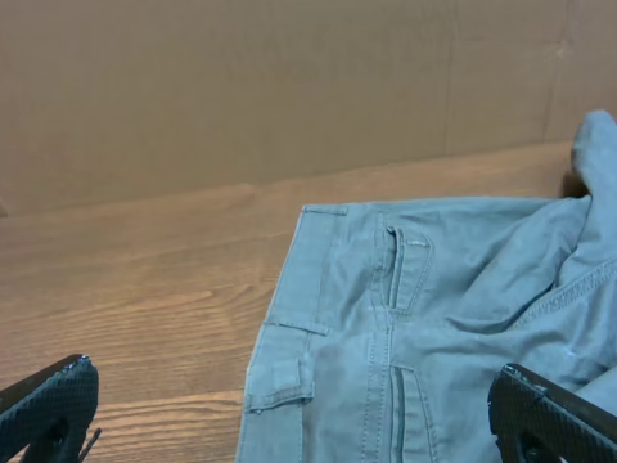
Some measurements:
1. What distance separates the trousers near [464, 320] from the camera?
About 29.9 cm from the camera.
2. Looking at this frame, should the TCP go left to align with the trousers near [464, 320]? Write 1 for yes and 0 for no.
0
